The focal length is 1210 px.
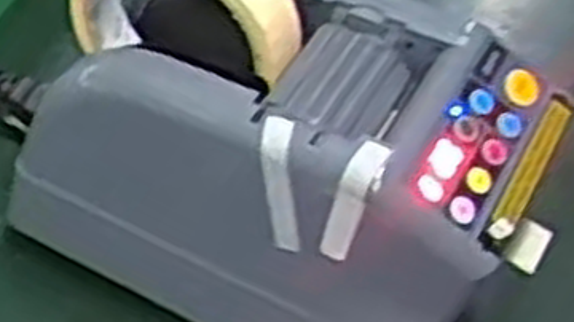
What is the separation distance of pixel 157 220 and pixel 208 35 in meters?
0.090

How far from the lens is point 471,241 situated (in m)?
0.446

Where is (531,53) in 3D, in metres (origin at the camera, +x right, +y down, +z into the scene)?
(0.136, -0.060, 0.707)

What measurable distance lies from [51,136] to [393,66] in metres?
0.144

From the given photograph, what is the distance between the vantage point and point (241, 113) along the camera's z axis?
0.461 meters

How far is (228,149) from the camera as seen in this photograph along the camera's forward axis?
1.512 feet

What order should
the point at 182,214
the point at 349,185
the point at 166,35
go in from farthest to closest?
the point at 166,35, the point at 182,214, the point at 349,185

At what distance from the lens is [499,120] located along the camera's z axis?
482 mm

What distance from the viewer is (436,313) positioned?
470mm

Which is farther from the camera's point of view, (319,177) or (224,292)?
(224,292)

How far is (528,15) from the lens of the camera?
2.411 ft

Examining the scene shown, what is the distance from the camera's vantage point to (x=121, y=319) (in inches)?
21.39

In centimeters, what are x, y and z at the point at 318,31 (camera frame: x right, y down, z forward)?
(1.2, -5.3, 50.5)

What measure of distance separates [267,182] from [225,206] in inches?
1.18

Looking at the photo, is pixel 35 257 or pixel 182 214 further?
pixel 35 257

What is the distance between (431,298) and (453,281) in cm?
1.5

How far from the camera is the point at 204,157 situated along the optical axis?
46.9cm

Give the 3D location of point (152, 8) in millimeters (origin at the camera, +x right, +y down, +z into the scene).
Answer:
(-61, -69, 546)

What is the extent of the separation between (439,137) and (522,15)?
292 millimetres

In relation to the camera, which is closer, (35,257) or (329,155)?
(329,155)

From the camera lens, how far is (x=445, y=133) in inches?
18.41

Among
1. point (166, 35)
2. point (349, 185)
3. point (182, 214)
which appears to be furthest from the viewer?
point (166, 35)

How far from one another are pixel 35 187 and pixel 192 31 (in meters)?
0.099
